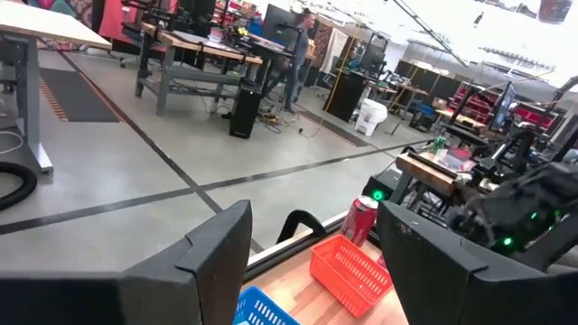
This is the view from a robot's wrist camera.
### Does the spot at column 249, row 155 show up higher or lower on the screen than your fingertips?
higher

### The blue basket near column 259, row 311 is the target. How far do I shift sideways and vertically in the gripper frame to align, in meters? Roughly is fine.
0.06 to the left, 0.30 down

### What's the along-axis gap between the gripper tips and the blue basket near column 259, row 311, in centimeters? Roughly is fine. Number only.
24

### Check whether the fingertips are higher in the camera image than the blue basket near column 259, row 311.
yes

